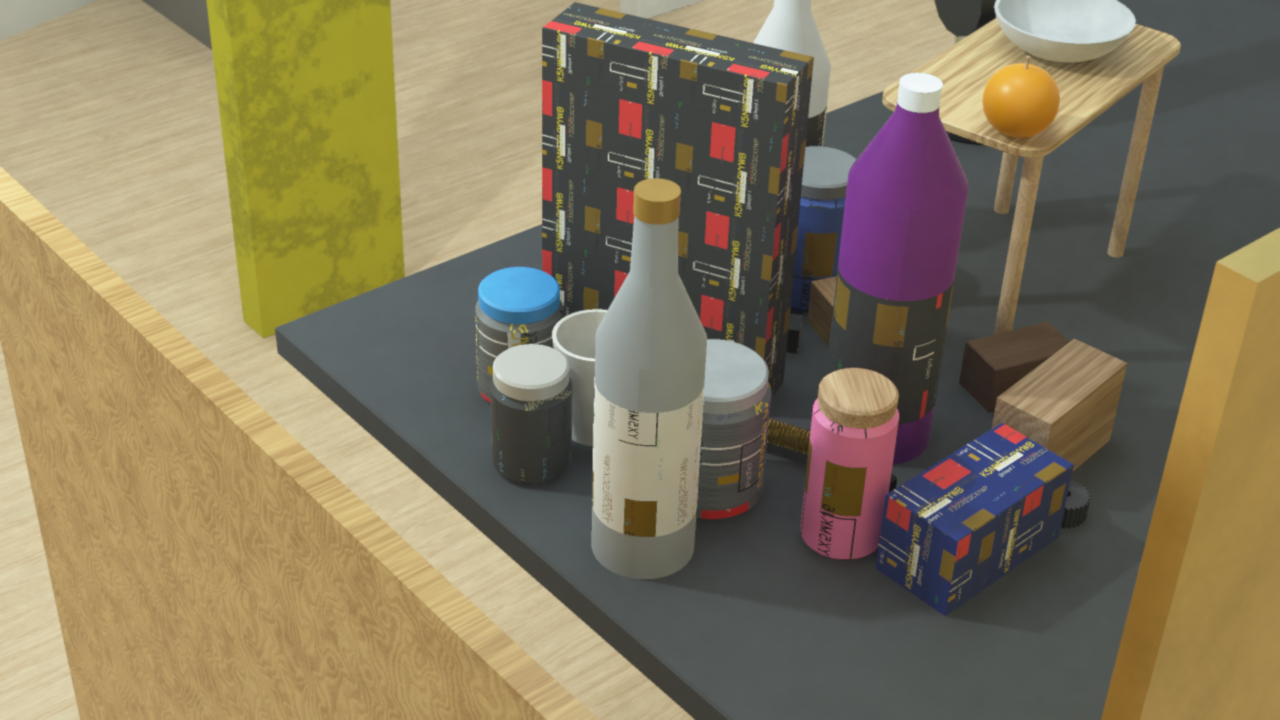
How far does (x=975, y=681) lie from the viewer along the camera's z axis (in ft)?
4.042

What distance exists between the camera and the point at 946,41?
12.496ft

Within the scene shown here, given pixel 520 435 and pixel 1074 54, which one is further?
pixel 1074 54

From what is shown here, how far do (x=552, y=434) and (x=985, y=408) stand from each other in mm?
371

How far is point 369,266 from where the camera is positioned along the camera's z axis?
290.7cm

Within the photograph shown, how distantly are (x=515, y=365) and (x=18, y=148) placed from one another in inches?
88.66

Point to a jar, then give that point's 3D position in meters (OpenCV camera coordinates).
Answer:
(531, 414), at (-0.081, 0.041, 1.345)

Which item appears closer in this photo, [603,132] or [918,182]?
[918,182]

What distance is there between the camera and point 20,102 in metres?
3.458

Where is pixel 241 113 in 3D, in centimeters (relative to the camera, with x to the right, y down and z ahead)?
(-57.5, -35.6, 260.8)

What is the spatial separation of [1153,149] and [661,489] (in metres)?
0.855

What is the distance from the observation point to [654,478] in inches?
49.32

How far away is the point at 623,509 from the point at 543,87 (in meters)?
0.344

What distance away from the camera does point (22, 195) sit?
4.179 ft

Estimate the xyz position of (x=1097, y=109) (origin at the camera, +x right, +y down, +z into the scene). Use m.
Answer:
(0.372, -0.204, 1.471)

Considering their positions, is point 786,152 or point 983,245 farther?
point 983,245

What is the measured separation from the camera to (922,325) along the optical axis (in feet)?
4.431

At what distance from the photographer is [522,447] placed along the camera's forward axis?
1.364 metres

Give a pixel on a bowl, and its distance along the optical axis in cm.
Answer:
(1065, 27), 158.5 cm
